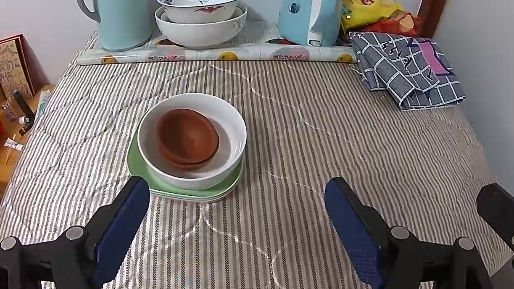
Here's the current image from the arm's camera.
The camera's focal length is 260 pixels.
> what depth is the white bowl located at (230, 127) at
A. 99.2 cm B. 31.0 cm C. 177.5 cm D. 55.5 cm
B. 31.0 cm
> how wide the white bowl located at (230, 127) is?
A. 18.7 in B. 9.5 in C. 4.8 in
C. 4.8 in
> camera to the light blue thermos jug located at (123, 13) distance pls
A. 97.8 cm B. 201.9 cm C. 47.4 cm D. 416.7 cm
C. 47.4 cm
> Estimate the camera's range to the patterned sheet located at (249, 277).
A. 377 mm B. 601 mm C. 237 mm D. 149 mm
C. 237 mm
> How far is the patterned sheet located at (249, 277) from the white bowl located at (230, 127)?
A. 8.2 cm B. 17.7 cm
B. 17.7 cm
